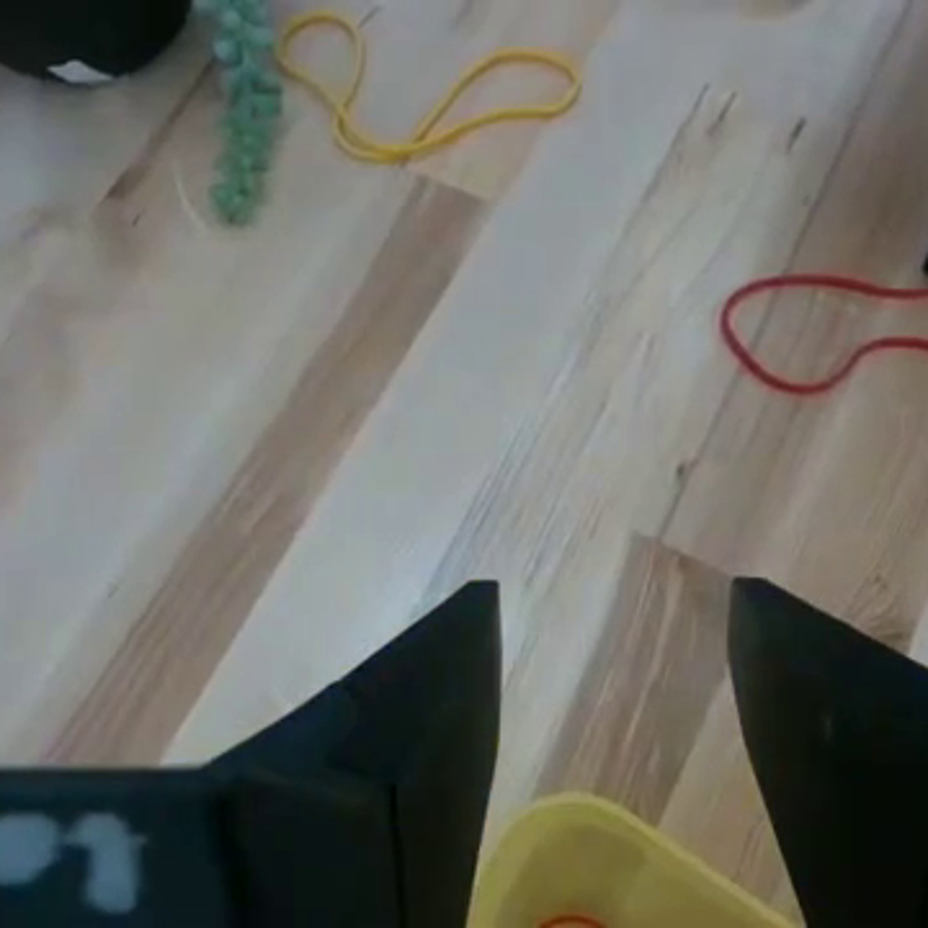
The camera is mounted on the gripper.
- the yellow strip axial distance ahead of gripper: 0.222 m
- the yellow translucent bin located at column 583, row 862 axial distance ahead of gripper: 0.076 m
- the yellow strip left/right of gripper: Left
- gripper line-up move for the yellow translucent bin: 0.001 m left and 0.118 m down
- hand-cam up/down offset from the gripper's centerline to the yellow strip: 0.061 m up
